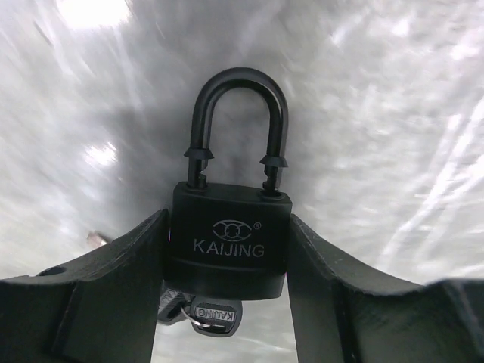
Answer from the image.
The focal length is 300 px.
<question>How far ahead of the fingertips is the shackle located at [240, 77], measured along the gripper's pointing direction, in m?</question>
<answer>Looks like 0.028 m.</answer>
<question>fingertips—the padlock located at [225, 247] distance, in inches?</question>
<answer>It measures 0.8 in.</answer>
